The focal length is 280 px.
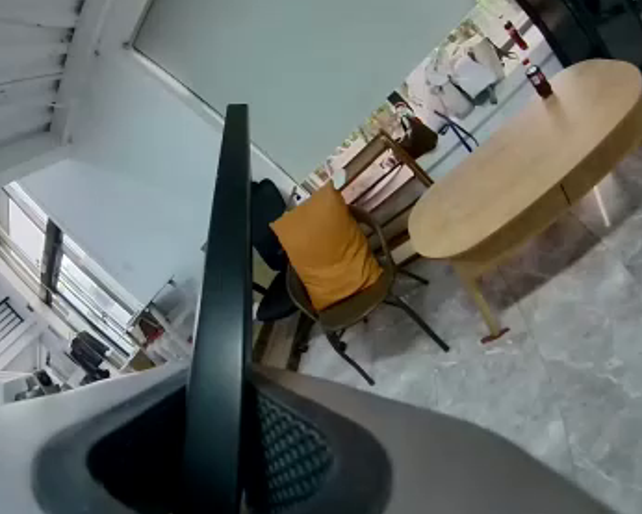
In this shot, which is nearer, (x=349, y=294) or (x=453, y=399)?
(x=453, y=399)

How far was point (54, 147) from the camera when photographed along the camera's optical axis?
5.169 feet

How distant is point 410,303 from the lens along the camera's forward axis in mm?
1580

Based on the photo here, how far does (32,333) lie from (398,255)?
713.5 cm

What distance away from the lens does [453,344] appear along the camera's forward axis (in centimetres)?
120.2

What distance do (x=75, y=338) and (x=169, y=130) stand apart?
4.494 m

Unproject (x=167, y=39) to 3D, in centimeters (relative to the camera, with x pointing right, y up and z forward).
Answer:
(-102.2, 163.5, 151.8)

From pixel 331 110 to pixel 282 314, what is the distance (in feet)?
4.486

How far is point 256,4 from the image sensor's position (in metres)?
1.411

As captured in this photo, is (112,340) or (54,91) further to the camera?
(112,340)

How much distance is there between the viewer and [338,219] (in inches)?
50.67

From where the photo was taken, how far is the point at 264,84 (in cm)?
172.6

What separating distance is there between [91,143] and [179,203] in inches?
40.37

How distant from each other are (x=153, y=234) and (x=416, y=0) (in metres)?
2.728

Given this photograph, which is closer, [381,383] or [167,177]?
[381,383]

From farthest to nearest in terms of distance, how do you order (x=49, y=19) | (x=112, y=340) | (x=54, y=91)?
(x=112, y=340)
(x=54, y=91)
(x=49, y=19)

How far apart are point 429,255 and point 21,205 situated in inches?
196.44

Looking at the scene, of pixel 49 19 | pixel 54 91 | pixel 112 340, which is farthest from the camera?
pixel 112 340

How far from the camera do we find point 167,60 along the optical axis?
1.609 m

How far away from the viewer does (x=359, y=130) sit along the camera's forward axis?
1.884 meters

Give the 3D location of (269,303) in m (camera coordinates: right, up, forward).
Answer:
(-0.315, -0.301, 1.791)

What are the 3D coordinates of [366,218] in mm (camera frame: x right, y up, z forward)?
(196, 163, 1239)

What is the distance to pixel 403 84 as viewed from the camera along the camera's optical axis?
1685 mm
